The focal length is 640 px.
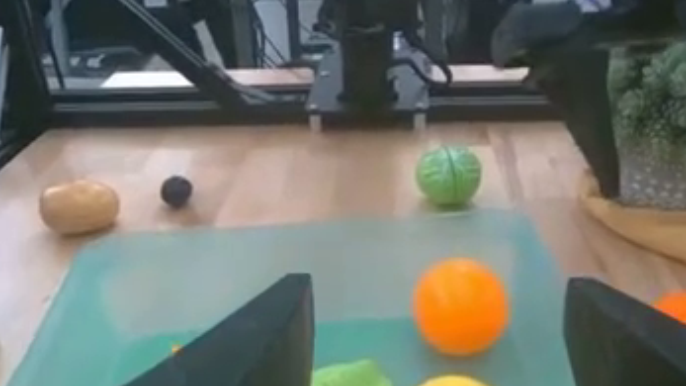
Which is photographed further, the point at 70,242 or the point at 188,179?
the point at 188,179

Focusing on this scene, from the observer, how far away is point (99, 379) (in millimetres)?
357

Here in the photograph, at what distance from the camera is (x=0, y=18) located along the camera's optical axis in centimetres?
65.3

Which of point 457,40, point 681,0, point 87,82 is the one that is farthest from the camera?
point 457,40

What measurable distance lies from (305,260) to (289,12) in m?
2.593

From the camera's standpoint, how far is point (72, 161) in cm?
63.1

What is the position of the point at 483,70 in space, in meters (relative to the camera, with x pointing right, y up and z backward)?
(0.169, 0.147, -0.762)

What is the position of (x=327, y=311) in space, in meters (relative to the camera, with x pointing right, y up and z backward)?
(-0.009, -0.074, -0.395)

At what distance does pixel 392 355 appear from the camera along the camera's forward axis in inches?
14.52

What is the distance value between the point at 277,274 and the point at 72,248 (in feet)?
0.652

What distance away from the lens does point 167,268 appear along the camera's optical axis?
378 mm

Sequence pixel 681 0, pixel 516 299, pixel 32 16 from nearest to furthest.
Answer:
1. pixel 681 0
2. pixel 516 299
3. pixel 32 16

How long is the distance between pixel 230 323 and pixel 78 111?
0.679 meters

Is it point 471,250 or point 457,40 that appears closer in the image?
point 471,250

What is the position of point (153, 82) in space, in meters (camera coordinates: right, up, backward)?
(-0.225, 0.131, -0.778)

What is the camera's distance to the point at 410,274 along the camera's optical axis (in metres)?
0.385

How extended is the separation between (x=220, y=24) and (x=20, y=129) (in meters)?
1.498

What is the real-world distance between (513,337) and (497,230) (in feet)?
0.204

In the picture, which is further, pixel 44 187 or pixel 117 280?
pixel 44 187

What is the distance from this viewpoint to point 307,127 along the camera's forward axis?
0.675m

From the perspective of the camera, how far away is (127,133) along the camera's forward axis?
26.87 inches

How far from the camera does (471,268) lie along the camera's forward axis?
1.157 feet

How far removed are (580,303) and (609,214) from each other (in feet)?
1.308
